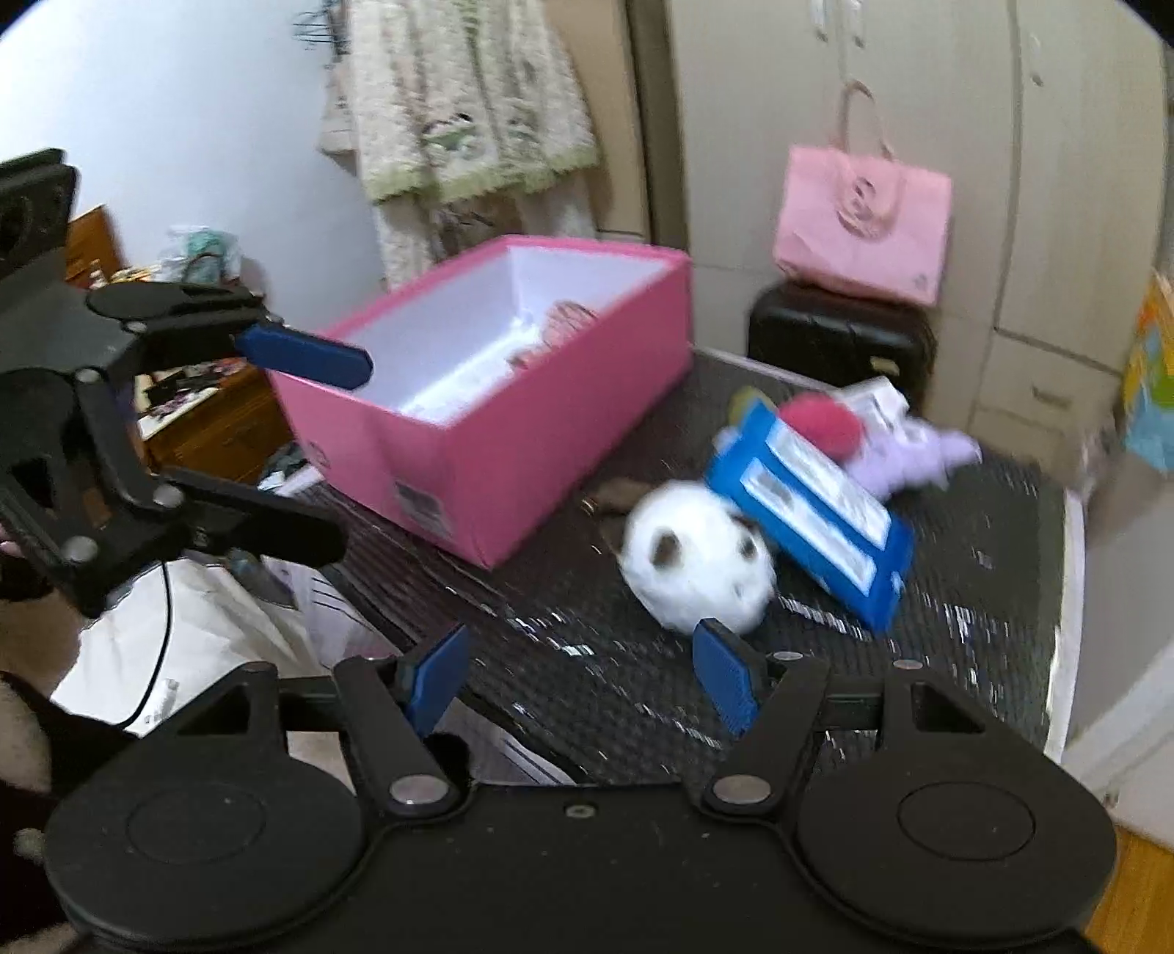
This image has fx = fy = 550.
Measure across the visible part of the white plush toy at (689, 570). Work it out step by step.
Actual size ≈ 6.5 cm
Edges: (648, 611), (744, 518)
Size in pixels = √((744 − 648)² + (611 − 518)²) = 134 px
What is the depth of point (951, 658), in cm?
24.4
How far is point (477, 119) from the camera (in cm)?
91.4
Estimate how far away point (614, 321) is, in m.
0.356
